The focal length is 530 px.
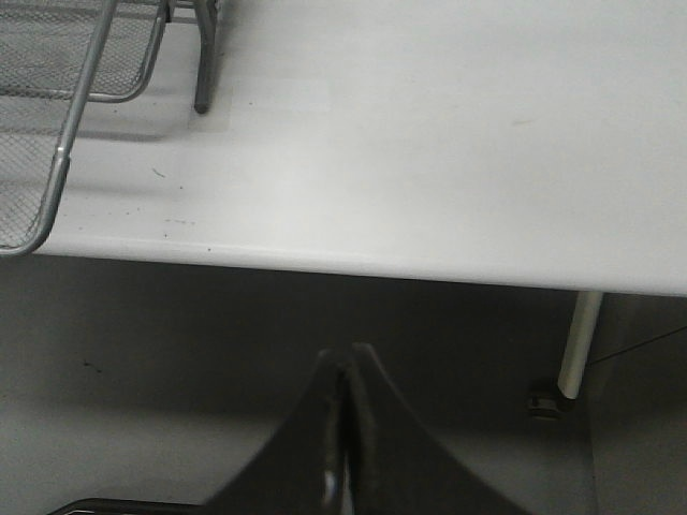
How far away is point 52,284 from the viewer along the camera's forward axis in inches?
36.74

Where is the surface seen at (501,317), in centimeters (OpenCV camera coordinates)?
(31.9, 14.2, 104.6)

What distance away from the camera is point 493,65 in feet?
1.402

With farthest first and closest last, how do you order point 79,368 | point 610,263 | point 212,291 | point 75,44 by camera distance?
point 79,368, point 212,291, point 75,44, point 610,263

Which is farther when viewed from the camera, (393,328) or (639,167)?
(393,328)

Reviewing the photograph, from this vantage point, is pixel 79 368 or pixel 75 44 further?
pixel 79 368

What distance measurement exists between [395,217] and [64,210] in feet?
0.762

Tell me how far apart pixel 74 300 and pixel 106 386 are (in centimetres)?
18.7

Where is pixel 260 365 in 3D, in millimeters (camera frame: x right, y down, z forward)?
(-155, 233, 1027)

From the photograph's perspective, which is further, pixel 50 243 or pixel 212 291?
pixel 212 291

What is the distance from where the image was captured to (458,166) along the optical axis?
1.284ft

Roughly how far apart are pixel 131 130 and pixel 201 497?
2.554ft

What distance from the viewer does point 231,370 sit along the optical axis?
3.356 ft

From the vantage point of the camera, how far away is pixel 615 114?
1.349 ft

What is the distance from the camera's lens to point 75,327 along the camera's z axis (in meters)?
1.058

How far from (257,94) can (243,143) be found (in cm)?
4.5

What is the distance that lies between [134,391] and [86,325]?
0.555 feet

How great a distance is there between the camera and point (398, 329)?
1042 millimetres

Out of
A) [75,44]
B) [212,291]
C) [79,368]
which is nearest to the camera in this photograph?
[75,44]

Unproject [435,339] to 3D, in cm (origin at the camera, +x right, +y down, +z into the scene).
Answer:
(18.6, 18.5, 103.5)

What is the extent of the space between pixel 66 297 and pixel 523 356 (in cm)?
88.8

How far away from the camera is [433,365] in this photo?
1.018 m

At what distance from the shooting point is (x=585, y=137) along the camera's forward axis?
0.402m
